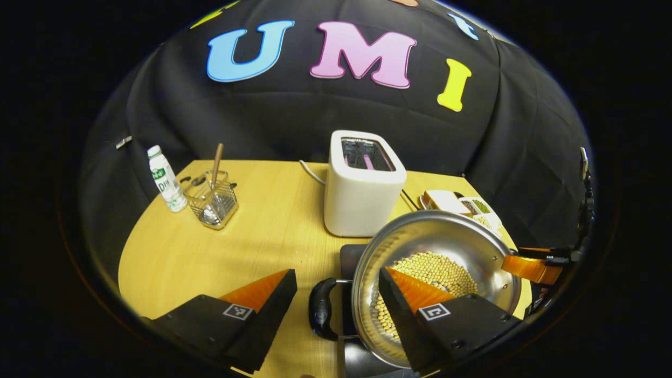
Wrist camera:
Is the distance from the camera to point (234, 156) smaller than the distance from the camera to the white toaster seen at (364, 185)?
No
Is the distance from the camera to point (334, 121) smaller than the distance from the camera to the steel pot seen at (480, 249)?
No
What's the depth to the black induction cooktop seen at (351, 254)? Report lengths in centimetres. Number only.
24.0
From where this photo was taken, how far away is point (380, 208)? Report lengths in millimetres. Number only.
266
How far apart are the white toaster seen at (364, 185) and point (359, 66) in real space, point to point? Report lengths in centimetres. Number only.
50.5
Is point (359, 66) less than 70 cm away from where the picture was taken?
Yes
